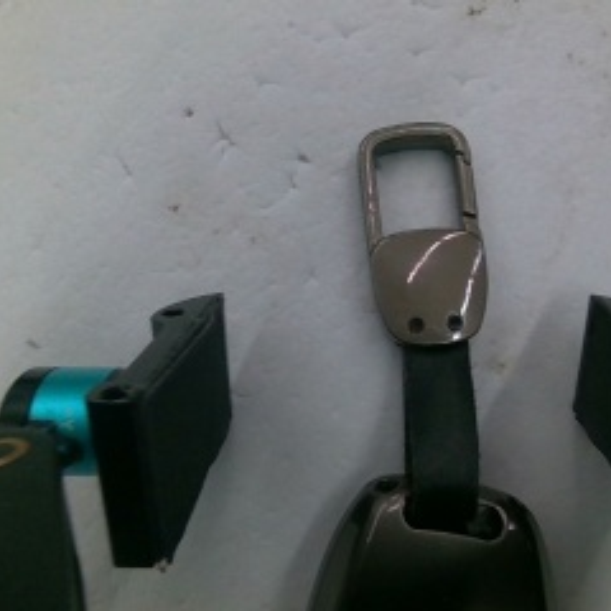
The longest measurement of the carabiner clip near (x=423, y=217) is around 0.043 m.
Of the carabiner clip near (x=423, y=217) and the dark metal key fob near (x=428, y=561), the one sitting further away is the carabiner clip.
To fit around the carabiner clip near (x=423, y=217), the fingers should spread 0.021 m.
